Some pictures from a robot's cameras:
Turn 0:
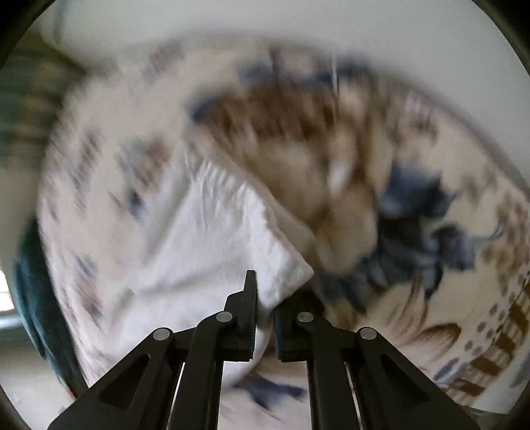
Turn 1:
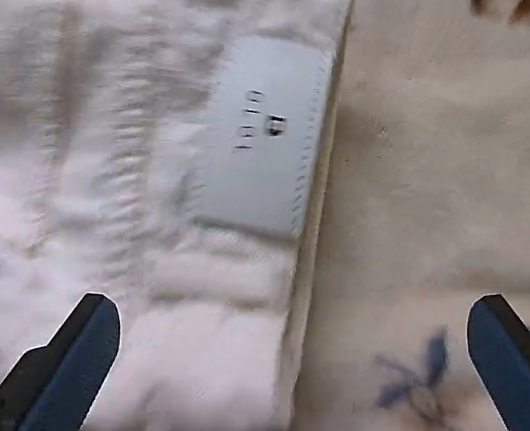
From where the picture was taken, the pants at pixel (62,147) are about 7 inches away.
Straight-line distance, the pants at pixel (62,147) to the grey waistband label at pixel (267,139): 3 inches.
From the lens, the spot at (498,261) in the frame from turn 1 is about 7 inches away.
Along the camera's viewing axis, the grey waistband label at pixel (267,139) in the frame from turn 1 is 6 inches out.
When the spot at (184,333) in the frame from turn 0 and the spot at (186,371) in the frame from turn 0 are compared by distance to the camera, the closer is the spot at (186,371) in the frame from turn 0.
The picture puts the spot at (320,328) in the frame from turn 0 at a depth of 3 inches.
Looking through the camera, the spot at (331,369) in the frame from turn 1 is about 7 inches away.
